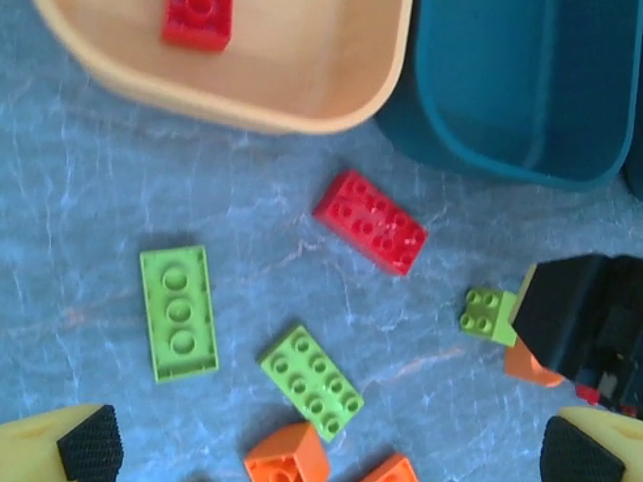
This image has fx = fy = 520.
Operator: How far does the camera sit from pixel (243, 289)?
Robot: 11.1in
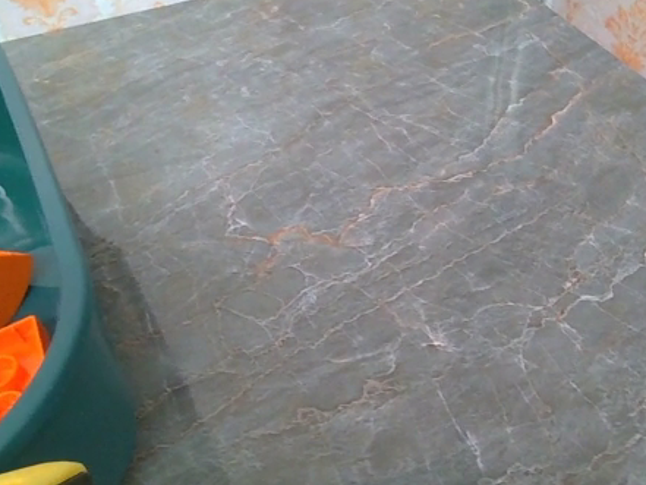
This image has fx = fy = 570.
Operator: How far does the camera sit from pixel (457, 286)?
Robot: 8.2in
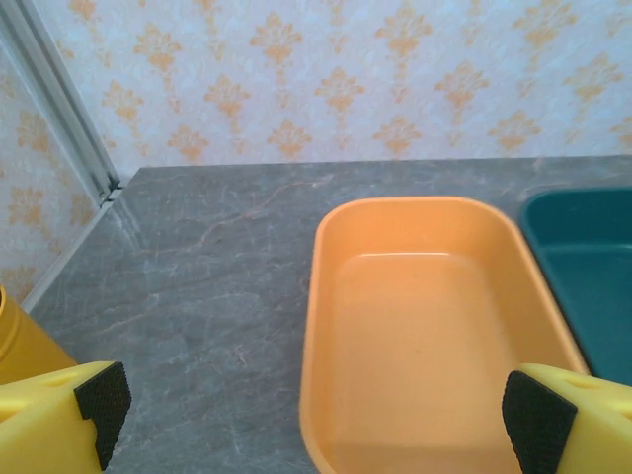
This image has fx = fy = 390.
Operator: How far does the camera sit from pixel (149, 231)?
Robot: 18.0in
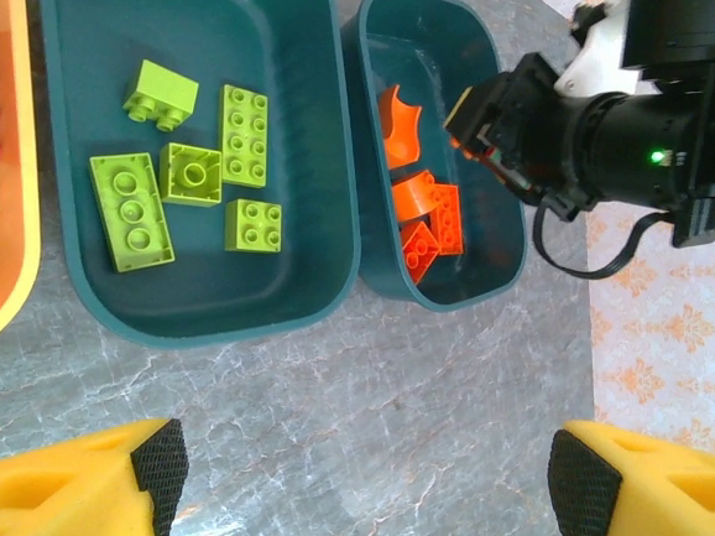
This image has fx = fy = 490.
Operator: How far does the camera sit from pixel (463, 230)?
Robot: 18.4in
